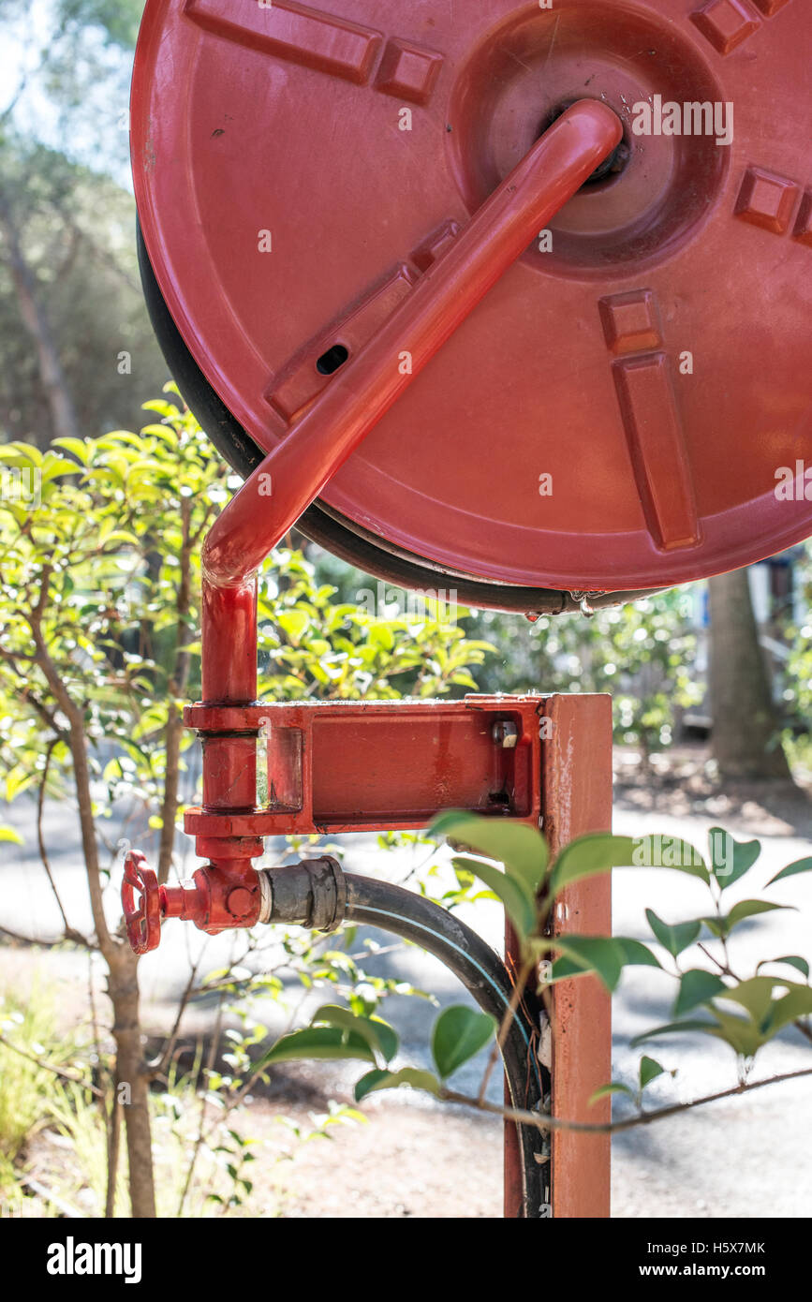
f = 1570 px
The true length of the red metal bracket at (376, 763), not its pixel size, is 9.2 in.
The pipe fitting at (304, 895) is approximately 1.7 in in width.
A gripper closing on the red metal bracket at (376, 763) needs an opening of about 3.2 in.
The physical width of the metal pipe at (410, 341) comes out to 1.3 in.
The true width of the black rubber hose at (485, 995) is 1.0 in.
